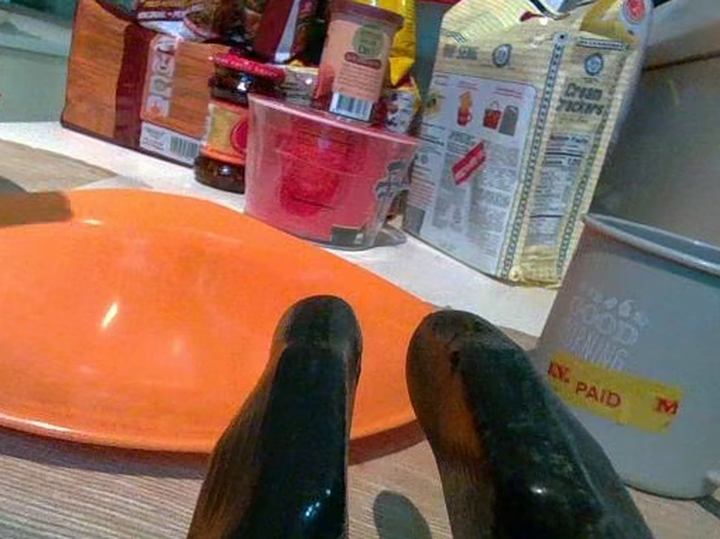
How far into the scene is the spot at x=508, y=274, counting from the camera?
0.436 meters
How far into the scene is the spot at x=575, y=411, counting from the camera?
0.202 meters
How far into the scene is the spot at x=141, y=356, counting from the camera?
0.185 meters
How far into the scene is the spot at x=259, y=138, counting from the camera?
0.403 meters
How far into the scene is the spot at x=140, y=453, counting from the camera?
0.143 meters
